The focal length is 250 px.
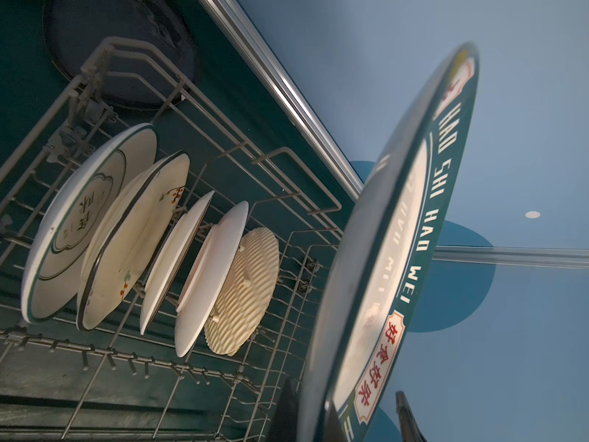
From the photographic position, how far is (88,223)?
201mm

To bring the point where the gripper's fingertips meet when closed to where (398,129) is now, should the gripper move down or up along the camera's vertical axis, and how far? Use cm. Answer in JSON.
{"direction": "up", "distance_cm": 8.6}

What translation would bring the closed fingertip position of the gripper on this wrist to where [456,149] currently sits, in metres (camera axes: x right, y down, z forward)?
(0.083, -0.094, 0.042)

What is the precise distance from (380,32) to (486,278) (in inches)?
25.70

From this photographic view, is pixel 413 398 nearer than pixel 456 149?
No

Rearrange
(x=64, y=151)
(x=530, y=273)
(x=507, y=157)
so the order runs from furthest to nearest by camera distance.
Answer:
1. (x=530, y=273)
2. (x=507, y=157)
3. (x=64, y=151)

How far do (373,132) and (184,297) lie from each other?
45.7 cm

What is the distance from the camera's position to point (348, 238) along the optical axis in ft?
0.244

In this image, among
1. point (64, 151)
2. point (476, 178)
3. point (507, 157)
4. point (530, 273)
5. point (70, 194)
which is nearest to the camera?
point (70, 194)

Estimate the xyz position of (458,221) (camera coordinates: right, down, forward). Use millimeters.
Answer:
(436, 4, 647)

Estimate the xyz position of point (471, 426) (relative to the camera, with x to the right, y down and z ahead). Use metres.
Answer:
(0.428, 0.460, 0.538)

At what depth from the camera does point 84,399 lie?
1.037ft

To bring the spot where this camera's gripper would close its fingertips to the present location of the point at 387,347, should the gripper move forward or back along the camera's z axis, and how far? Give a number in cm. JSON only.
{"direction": "forward", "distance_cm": 7.6}

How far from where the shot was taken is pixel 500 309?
0.617 meters

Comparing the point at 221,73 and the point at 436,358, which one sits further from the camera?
the point at 436,358

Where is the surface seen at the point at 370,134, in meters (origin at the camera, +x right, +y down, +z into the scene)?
(0.162, -0.166, 0.535)

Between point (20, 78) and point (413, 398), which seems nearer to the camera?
point (20, 78)

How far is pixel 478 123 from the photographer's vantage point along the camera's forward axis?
0.422 metres

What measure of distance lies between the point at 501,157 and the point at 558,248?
0.330 metres

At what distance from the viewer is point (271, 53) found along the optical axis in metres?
0.453

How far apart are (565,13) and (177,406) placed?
0.716 m

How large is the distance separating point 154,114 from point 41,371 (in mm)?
352

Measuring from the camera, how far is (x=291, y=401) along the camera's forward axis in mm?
67

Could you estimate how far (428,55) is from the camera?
0.376 m

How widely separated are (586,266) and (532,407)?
1.066 feet

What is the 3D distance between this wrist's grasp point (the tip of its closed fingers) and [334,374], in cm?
3.5

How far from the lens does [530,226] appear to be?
0.556m
